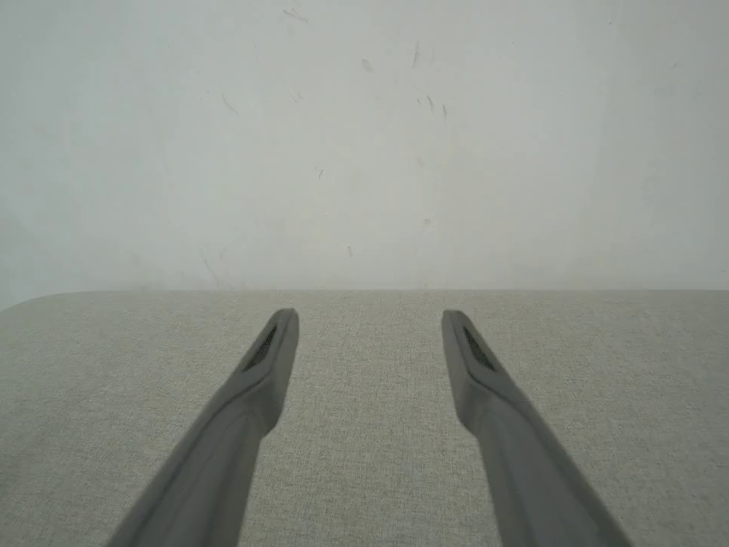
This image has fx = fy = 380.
Prompt: Find the grey fabric table. Give the pixel, then the depth in cm.
Response: (375, 425), 26.9 centimeters

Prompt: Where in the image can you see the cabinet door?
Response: This photo doesn't show any cabinet door.

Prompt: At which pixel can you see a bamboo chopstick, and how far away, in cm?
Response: The camera can't see the bamboo chopstick from here.

Prompt: Guess how far point (390, 254) is from the lens. Reply in plain English.
Response: Relative to the camera, point (390, 254) sits at a depth of 59.9 centimeters.

